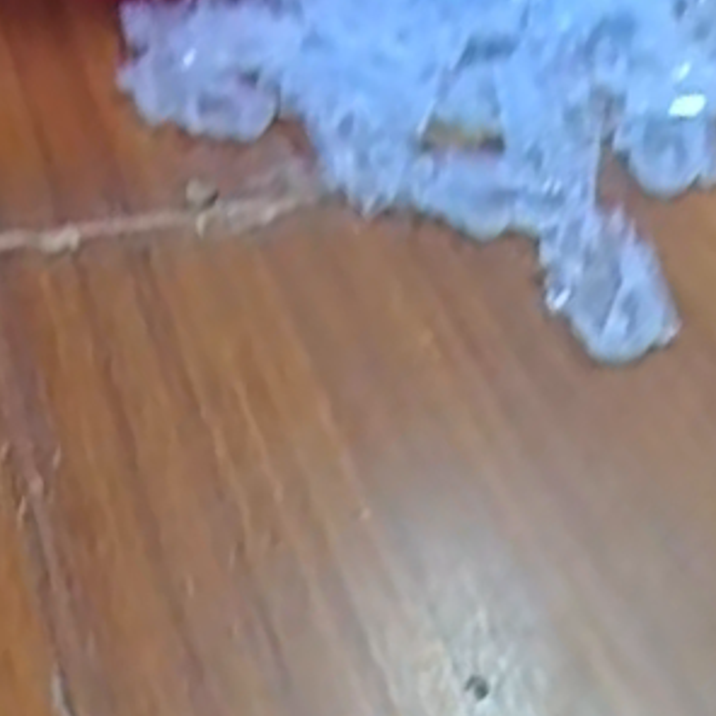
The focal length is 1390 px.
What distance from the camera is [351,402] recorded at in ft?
1.580

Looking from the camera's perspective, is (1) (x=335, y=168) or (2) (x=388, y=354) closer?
(2) (x=388, y=354)

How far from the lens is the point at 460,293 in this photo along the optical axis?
1.704 feet

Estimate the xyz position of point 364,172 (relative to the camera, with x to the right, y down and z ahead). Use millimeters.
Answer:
(2, -74, 552)

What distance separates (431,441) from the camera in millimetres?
472

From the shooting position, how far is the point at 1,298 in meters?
0.505

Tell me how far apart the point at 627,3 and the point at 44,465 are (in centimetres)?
33.3

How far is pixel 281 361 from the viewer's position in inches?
19.26

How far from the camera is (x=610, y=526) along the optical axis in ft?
1.476

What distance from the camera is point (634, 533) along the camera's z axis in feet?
1.473

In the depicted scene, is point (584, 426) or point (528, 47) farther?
point (528, 47)

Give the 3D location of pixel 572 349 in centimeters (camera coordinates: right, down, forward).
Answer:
(7.6, -0.3, 50.5)

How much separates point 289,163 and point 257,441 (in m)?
0.153

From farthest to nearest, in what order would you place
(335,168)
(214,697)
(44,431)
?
(335,168) → (44,431) → (214,697)

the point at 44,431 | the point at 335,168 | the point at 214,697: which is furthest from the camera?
the point at 335,168

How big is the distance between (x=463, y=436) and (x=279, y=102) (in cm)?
18.8

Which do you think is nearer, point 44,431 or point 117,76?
point 44,431

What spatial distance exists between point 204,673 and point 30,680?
50mm

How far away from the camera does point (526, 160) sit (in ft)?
1.862

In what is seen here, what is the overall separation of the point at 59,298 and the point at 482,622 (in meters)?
0.198

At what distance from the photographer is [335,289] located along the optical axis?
20.29 inches

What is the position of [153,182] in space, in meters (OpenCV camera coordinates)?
(-0.082, -0.070, 0.552)

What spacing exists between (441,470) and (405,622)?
61 millimetres
